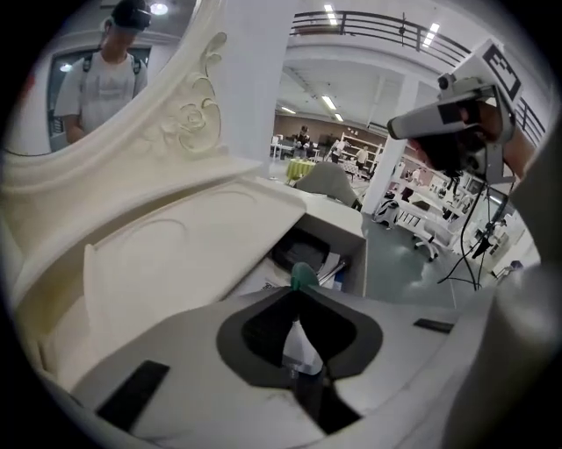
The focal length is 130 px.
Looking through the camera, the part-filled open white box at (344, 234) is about seven inches away.
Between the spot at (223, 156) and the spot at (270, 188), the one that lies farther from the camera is the spot at (223, 156).
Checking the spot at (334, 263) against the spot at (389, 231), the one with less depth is the spot at (334, 263).
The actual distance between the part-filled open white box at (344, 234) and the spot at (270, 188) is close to five inches.
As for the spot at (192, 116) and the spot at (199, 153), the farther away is the spot at (199, 153).
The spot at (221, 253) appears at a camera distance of four inches.
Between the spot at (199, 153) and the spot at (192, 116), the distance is three inches.
